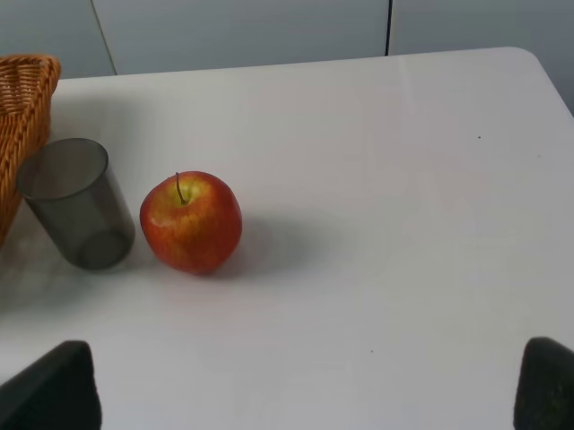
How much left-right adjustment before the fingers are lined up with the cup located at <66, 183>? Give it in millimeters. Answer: For the cup located at <66, 183>: 177 mm to the left.
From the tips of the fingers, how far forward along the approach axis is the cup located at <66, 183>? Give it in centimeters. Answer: The cup located at <66, 183>: 31.3 cm.
